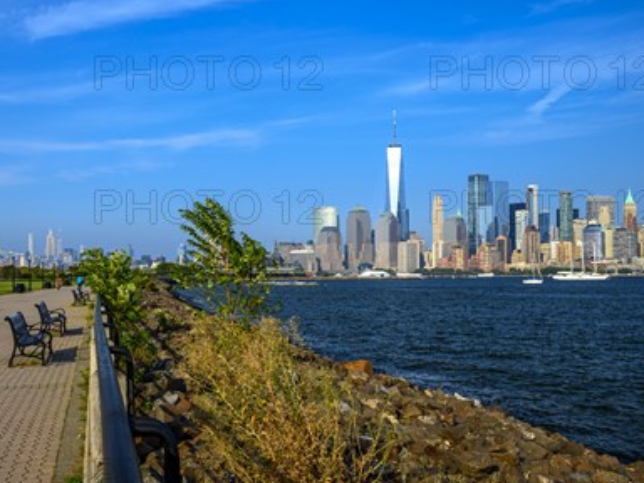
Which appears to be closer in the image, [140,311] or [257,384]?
[257,384]

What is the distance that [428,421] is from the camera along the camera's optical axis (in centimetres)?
1098

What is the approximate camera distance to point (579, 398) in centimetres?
1839

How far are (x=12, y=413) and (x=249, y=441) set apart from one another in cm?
431

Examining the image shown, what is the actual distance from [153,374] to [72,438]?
3550mm

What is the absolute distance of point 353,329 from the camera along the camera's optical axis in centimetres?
3592

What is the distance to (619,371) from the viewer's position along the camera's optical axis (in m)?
23.0

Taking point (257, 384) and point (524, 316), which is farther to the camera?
point (524, 316)

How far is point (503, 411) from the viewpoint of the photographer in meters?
15.1

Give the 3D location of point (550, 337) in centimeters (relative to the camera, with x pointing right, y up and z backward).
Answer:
(999, -425, -3293)

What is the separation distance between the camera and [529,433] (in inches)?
460

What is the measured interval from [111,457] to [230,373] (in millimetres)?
7057

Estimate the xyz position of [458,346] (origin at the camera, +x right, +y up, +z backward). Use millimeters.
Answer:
(5243, -4066, -28682)

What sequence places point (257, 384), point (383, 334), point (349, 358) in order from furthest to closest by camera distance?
point (383, 334)
point (349, 358)
point (257, 384)

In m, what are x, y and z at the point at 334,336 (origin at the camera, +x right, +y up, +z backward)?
(0.53, -4.23, -32.51)

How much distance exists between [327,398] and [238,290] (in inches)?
245

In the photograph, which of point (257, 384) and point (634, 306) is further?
point (634, 306)

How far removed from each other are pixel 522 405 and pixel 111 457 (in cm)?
1666

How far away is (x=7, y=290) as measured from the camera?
159 ft

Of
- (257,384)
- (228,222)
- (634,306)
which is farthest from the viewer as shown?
(634,306)

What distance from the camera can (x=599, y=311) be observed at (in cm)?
5452

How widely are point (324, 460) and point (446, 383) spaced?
1477 centimetres

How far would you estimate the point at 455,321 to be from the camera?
4143cm
